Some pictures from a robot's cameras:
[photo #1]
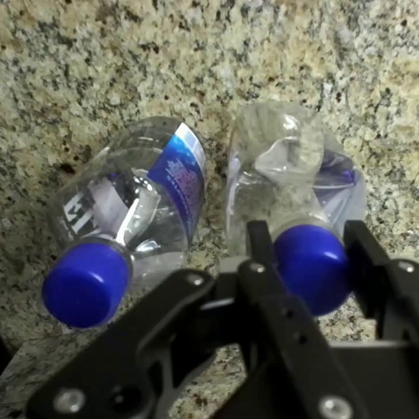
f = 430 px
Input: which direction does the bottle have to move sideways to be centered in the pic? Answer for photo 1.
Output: right
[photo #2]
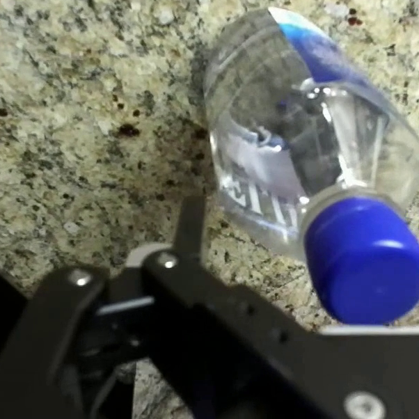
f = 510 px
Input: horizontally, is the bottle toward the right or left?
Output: right
